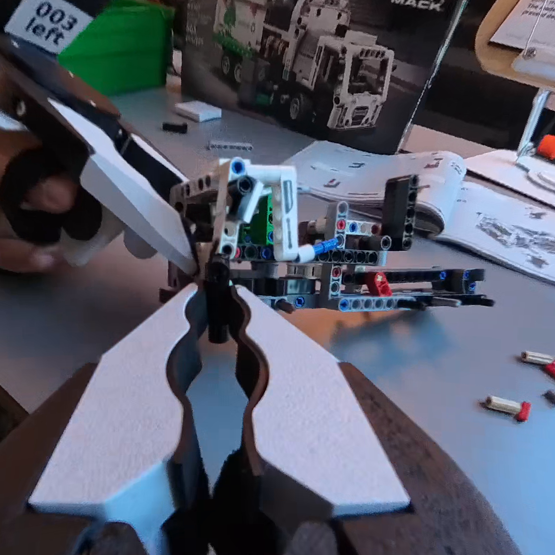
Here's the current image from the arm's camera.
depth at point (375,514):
6.1 centimeters
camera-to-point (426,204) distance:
39.2 centimeters
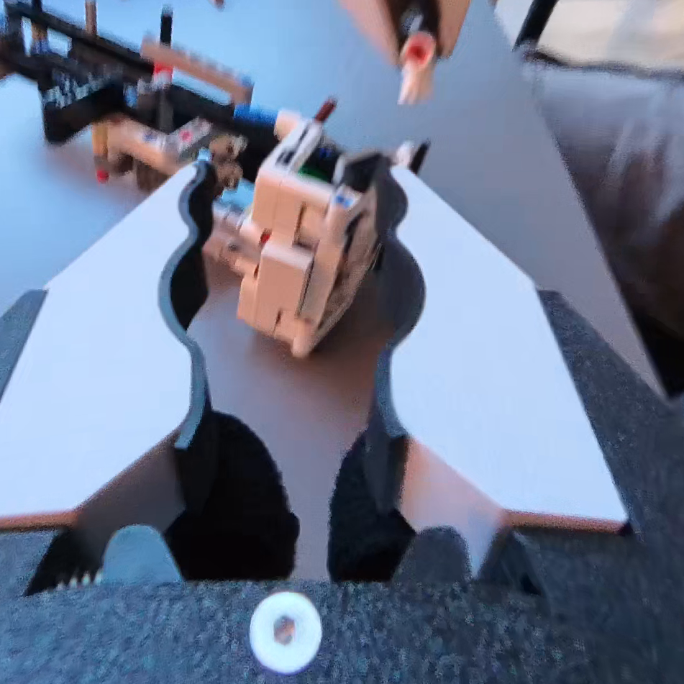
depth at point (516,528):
6.9 centimeters
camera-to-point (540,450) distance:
7.6 centimeters
